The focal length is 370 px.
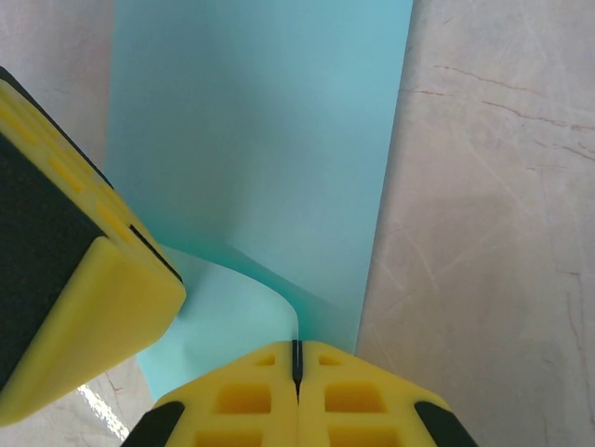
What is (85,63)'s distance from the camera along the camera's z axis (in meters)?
0.130

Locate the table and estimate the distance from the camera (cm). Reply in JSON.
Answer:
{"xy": [493, 233], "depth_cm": 8.2}

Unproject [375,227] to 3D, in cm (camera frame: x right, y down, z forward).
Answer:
(2.0, 0.1, 9.1)

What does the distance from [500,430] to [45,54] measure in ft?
0.616

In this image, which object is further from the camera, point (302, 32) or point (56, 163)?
point (302, 32)

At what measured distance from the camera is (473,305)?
0.082m

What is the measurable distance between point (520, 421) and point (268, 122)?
9.4 centimetres

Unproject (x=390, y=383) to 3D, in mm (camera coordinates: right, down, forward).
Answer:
(18, 30, 68)

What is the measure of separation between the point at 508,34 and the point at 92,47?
0.430 ft

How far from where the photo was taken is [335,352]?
8.2cm

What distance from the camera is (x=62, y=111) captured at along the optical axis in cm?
13.3

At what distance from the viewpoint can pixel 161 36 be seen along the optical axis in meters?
0.118

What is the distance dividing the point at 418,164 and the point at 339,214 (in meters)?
0.023

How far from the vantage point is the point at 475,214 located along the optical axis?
0.083 metres

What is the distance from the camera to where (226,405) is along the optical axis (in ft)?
0.229

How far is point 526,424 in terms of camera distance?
0.254ft

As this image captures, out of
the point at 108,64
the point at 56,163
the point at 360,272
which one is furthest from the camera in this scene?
the point at 108,64

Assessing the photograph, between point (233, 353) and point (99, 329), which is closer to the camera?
point (99, 329)

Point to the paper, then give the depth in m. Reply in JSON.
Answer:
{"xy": [260, 139], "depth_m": 0.103}
